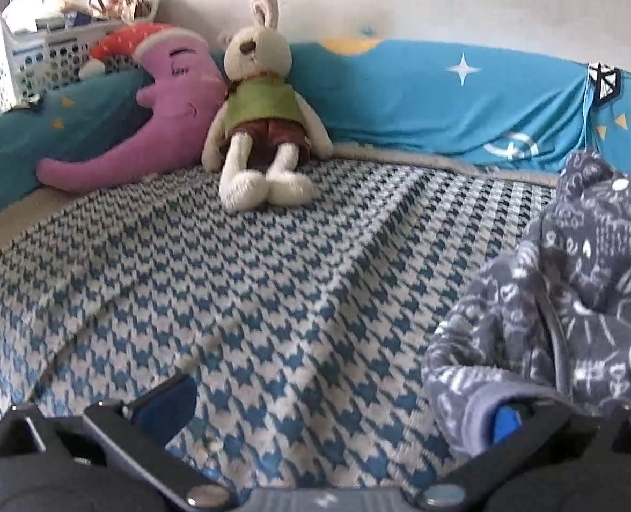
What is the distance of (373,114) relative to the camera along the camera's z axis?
0.552 metres

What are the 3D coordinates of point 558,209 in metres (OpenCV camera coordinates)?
(0.179, -0.037, 0.256)

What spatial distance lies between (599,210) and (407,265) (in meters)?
0.161

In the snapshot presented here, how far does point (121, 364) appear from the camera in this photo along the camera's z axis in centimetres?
23.7

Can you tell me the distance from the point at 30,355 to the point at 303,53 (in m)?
0.558

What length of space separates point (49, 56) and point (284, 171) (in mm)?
485

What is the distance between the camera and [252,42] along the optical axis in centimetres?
51.7

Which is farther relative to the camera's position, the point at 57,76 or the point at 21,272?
the point at 57,76

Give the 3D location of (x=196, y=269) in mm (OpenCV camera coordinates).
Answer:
(-104, 11, 339)

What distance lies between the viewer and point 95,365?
0.771 ft

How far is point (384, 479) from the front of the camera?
0.535 ft

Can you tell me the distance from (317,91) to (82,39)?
17.39 inches

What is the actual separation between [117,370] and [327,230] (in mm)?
228

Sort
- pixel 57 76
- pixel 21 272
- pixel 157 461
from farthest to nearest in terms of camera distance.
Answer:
pixel 57 76, pixel 21 272, pixel 157 461

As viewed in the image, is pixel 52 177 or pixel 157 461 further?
pixel 52 177

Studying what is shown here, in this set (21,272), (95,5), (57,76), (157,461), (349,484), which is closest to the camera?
(157,461)

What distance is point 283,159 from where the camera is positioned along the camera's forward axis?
0.451 m

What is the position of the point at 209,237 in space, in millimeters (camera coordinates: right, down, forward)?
(-105, -19, 387)

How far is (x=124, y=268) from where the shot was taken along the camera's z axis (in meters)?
0.336

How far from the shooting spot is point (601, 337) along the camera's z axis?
181mm

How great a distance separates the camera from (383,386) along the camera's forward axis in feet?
0.716

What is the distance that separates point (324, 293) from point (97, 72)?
1.895ft
